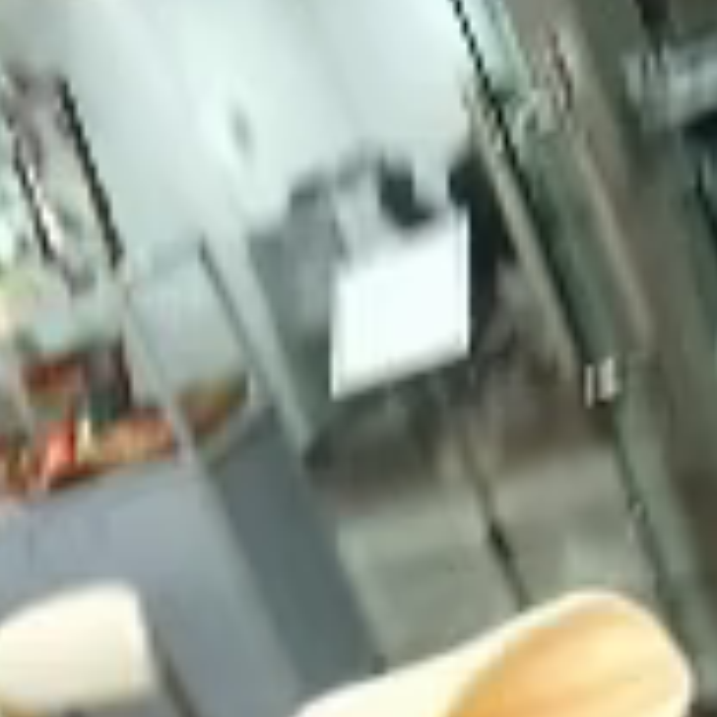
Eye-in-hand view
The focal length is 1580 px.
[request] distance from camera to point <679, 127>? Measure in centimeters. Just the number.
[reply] 328.9
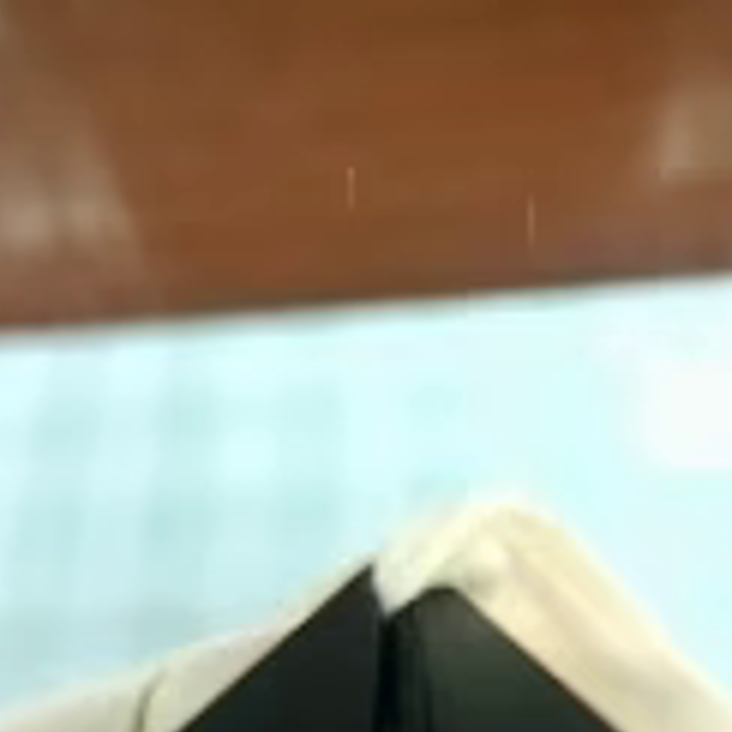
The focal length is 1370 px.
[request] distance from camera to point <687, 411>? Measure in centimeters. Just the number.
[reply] 80.9
